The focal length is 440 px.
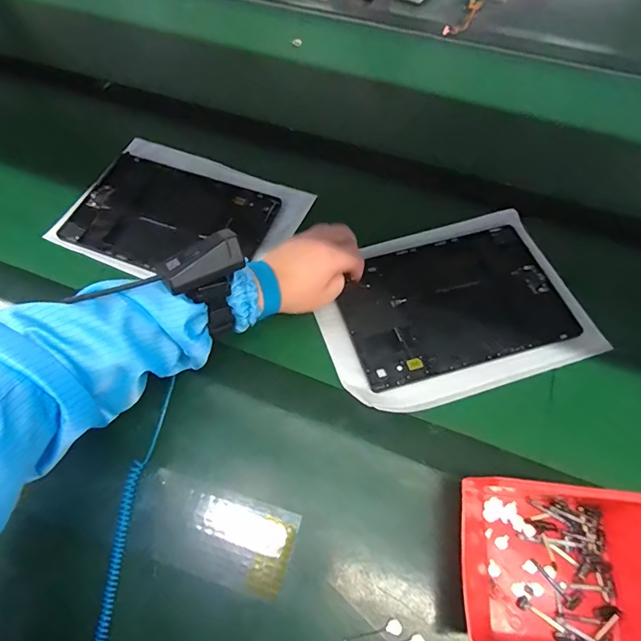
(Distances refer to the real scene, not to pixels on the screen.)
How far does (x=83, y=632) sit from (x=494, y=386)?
427mm

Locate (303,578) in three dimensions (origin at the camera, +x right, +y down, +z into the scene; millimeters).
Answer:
(-15, 216, 359)

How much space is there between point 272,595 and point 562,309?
1.349 feet

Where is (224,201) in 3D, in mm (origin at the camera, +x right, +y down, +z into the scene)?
(-125, -152, 557)

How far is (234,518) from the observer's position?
37.9 centimetres

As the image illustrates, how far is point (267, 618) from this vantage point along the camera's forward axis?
13.50 inches

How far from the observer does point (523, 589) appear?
36.0 centimetres

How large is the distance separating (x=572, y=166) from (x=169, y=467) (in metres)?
0.619

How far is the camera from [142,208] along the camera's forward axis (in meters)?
0.545

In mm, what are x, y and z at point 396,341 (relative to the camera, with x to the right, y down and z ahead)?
(79, 23, 471)

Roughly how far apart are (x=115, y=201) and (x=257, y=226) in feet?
0.629

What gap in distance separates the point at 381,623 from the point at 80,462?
0.975 feet

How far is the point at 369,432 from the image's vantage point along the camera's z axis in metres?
0.409

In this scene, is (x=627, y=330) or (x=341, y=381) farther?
(x=627, y=330)

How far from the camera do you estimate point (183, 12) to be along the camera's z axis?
0.793 metres

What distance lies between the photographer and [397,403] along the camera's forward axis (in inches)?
17.21

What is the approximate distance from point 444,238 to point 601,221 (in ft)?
0.861

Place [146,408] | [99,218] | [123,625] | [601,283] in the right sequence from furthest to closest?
[601,283] → [99,218] → [146,408] → [123,625]

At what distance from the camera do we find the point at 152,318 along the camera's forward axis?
347 millimetres

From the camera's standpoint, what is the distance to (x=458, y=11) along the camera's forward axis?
31.86 inches

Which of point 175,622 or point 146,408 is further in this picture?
point 146,408

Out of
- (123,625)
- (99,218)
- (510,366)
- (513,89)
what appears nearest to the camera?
(123,625)

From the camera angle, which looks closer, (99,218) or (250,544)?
(250,544)
